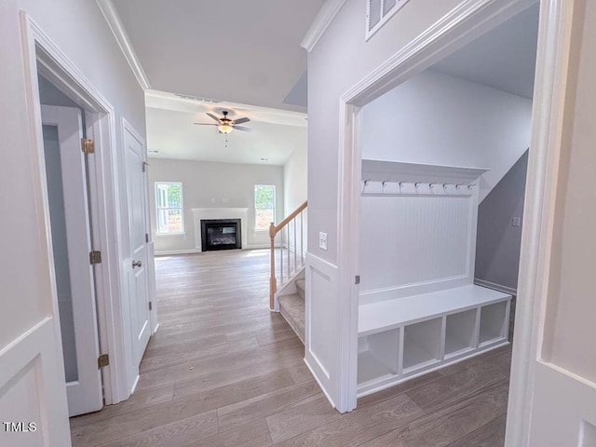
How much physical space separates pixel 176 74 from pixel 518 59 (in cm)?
288

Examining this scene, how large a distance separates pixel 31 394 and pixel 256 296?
2.89 meters

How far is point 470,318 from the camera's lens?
2221 mm

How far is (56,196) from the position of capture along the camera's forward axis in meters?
1.51

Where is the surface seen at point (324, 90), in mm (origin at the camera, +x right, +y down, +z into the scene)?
(181, -904, 1649)

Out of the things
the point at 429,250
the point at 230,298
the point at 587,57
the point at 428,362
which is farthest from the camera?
the point at 230,298

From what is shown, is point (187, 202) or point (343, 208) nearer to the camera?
point (343, 208)

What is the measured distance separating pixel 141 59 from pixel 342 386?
2.89 metres

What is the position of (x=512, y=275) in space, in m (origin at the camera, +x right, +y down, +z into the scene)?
(3.08, 0.74, 3.48)

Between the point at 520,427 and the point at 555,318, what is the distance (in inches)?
13.9

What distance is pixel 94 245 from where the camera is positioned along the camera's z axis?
154 cm

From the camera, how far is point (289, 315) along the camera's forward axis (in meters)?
2.75

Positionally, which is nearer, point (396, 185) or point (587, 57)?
point (587, 57)

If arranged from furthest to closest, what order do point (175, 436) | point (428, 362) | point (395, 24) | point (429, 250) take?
point (429, 250) → point (428, 362) → point (175, 436) → point (395, 24)

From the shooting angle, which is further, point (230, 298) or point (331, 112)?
point (230, 298)

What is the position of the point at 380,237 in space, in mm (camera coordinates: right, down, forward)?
(743, 130, 2182)

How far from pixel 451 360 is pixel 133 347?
8.54ft

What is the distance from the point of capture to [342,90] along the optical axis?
4.74 ft

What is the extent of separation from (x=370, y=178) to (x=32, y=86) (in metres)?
1.98

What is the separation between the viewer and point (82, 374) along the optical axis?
157cm

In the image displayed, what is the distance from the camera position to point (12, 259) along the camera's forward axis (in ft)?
2.37

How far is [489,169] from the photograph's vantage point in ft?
7.92

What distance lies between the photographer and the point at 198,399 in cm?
171
